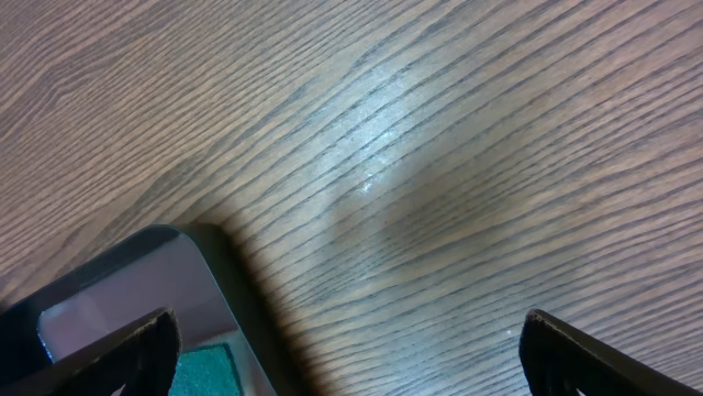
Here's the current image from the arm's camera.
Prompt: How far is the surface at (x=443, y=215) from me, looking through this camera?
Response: 8.2 in

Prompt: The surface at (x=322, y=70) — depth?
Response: 8.3 in

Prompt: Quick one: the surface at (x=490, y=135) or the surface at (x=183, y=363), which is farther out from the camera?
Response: the surface at (x=183, y=363)

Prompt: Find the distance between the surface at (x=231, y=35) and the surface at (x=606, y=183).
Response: 9.1 in

